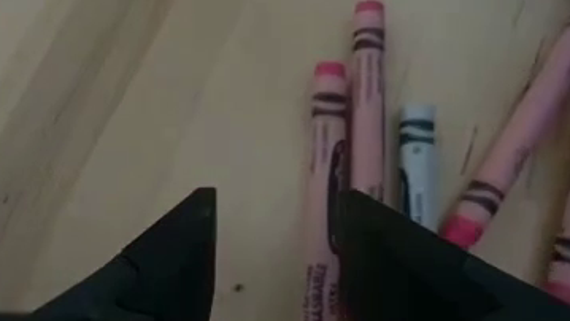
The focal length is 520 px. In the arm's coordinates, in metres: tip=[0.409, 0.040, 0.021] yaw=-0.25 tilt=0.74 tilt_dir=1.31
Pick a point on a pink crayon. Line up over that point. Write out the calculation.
Pink crayon: pixel (319, 318)
Going straight down, the gripper lands at: (273, 234)
Gap right in the picture ≈ 0.010 m
Gap up in the picture ≈ -0.020 m
Picture right, in the arm's axes = (cos(yaw), sin(yaw)) = (cos(-0.25), sin(-0.25)) = (0.969, -0.247)
Picture up, in the arm's axes = (-sin(yaw), cos(yaw)) = (0.247, 0.969)
Move = gap right * picture right + gap up * picture up = 0.010 * (0.969, -0.247) + (-0.020) * (0.247, 0.969) = (0.005, -0.022) m
Goal = tip + move = (0.409, 0.040) + (0.005, -0.022) = (0.414, 0.018) m
Length of the move = sqrt(0.005^2 + (-0.022)^2) = 0.023 m
Lined up already (within 0.02 m)? 0.023 >= 0.02, so no
